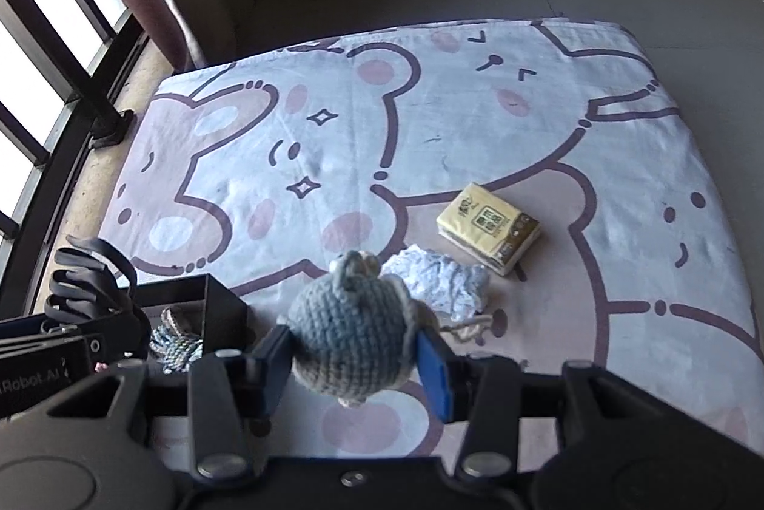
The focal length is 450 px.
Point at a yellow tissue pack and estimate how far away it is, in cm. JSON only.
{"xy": [481, 223], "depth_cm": 36.4}
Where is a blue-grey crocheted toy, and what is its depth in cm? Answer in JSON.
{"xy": [353, 322], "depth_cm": 12.4}
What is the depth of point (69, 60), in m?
0.582
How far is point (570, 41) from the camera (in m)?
0.494
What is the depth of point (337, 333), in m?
0.124
